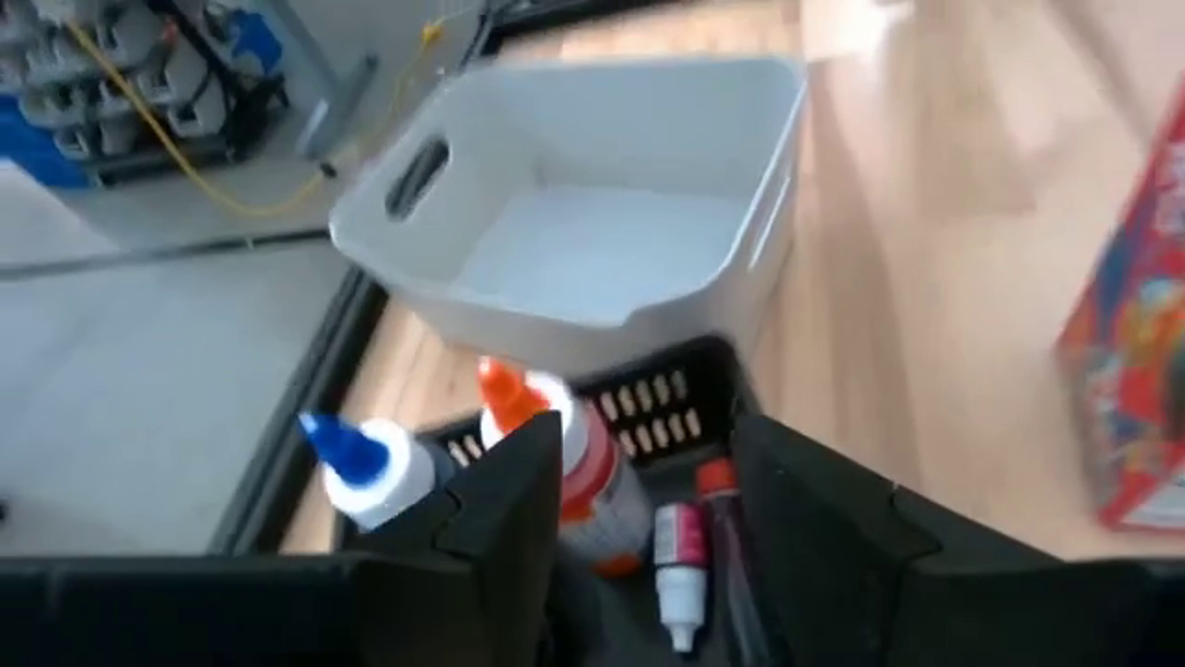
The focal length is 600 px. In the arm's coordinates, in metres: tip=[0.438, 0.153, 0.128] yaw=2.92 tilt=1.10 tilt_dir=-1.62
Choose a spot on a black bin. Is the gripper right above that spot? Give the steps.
Black bin: at (647, 401)
Where the gripper would land: (745, 627)
Gap right in the image ≈ -0.021 m
Gap up in the image ≈ 0.073 m
Image right, in the arm's axes = (cos(yaw), sin(yaw)) = (cos(2.92), sin(2.92)) = (-0.976, 0.220)
Image up, in the arm's axes = (-sin(yaw), cos(yaw)) = (-0.220, -0.976)
Move = gap right × image right + gap up × image up = -0.021 × (-0.976, 0.220) + 0.073 × (-0.220, -0.976) = (0.004, -0.076) m
Goal = tip + move = (0.438, 0.153) + (0.004, -0.076) = (0.442, 0.077) m
Length of the move = √(0.004² + (-0.076)²) = 0.076 m
Lined up (within 0.02 m)? 0.076 ≥ 0.02, so no
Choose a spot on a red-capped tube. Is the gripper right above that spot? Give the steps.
Red-capped tube: at (686, 545)
Where the gripper would land: (745, 627)
Gap right in the image ≈ -0.015 m
Gap up in the image ≈ 0.024 m
Image right, in the arm's axes = (cos(yaw), sin(yaw)) = (cos(2.92), sin(2.92)) = (-0.976, 0.220)
Image up, in the arm's axes = (-sin(yaw), cos(yaw)) = (-0.220, -0.976)
Move = gap right × image right + gap up × image up = -0.015 × (-0.976, 0.220) + 0.024 × (-0.220, -0.976) = (0.009, -0.027) m
Goal = tip + move = (0.438, 0.153) + (0.009, -0.027) = (0.447, 0.126) m
Length of the move = √(0.009² + (-0.027)²) = 0.028 m
Lined up (within 0.02 m)? 0.028 ≥ 0.02, so no
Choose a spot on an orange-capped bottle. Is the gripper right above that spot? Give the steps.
Orange-capped bottle: at (598, 486)
Where the gripper would land: (745, 627)
Gap right in the image ≈ -0.030 m
Gap up in the image ≈ 0.025 m
Image right, in the arm's axes = (cos(yaw), sin(yaw)) = (cos(2.92), sin(2.92)) = (-0.976, 0.220)
Image up, in the arm's axes = (-sin(yaw), cos(yaw)) = (-0.220, -0.976)
Move = gap right × image right + gap up × image up = -0.030 × (-0.976, 0.220) + 0.025 × (-0.220, -0.976) = (0.024, -0.031) m
Goal = tip + move = (0.438, 0.153) + (0.024, -0.031) = (0.462, 0.122) m
Length of the move = √(0.024² + (-0.031)²) = 0.039 m
Lined up (within 0.02 m)? 0.039 ≥ 0.02, so no
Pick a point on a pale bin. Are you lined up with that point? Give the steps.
Pale bin: at (593, 278)
Where the gripper would land: (745, 627)
Gap right in the image ≈ -0.051 m
Gap up in the image ≈ 0.178 m
Image right, in the arm's axes = (cos(yaw), sin(yaw)) = (cos(2.92), sin(2.92)) = (-0.976, 0.220)
Image up, in the arm's axes = (-sin(yaw), cos(yaw)) = (-0.220, -0.976)
Move = gap right × image right + gap up × image up = -0.051 × (-0.976, 0.220) + 0.178 × (-0.220, -0.976) = (0.011, -0.185) m
Goal = tip + move = (0.438, 0.153) + (0.011, -0.185) = (0.449, -0.032) m
Length of the move = √(0.011² + (-0.185)²) = 0.185 m
Lined up (within 0.02 m)? 0.185 ≥ 0.02, so no
